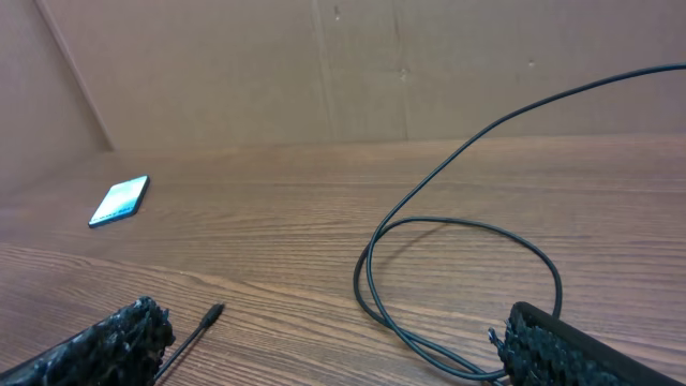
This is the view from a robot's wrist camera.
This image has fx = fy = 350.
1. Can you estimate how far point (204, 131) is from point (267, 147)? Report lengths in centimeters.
18 cm
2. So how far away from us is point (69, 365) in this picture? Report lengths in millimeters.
61 mm
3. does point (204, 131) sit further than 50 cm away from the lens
yes
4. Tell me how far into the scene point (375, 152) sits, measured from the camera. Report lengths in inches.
24 in
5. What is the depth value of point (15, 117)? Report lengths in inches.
33 in
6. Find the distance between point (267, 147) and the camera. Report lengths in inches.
30 in
